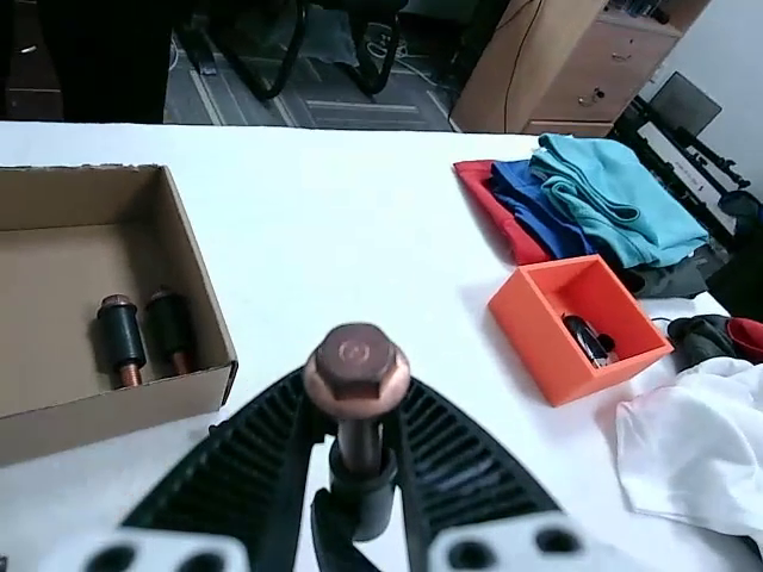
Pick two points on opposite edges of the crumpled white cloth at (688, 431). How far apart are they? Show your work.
Physical size ≈ 12.2 cm
Edge pixels: (688, 370), (688, 523)
Size in pixels = 523 - 370 = 153 px
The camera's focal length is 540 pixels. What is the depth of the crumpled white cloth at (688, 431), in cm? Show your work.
Depth = focal length × physical size / size in pixels = 540 × 12.2 / 153 = 43.1 cm
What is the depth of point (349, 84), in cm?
185.9
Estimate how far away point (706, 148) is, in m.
2.26
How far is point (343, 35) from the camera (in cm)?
199.3
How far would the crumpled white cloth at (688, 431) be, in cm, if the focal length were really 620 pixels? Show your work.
Depth = focal length × physical size / size in pixels = 620 × 12.2 / 153 = 49.4 cm
